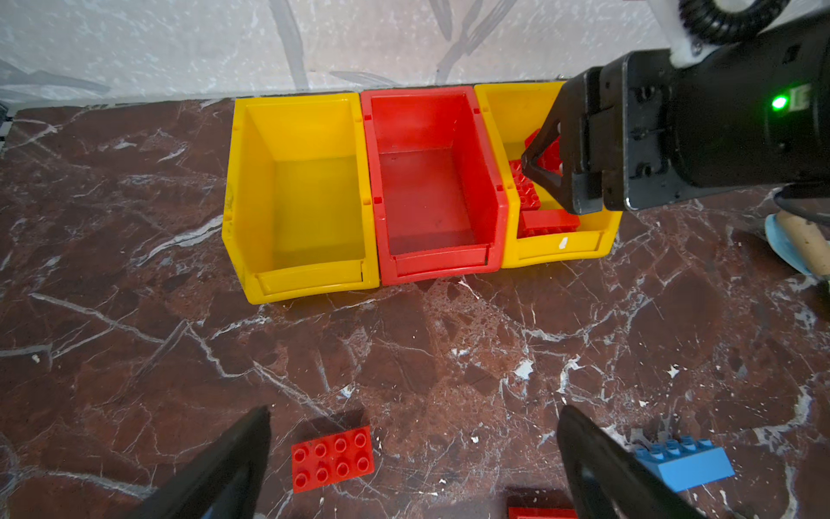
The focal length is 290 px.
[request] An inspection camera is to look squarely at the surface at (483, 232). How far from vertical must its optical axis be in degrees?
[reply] 88
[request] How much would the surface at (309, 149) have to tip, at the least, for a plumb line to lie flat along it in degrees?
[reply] 1
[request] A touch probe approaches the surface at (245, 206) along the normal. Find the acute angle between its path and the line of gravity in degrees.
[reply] 88
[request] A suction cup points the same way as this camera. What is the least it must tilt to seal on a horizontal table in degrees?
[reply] 22
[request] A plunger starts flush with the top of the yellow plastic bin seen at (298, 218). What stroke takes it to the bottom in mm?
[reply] 76
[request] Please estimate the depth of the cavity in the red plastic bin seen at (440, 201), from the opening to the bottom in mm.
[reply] 76
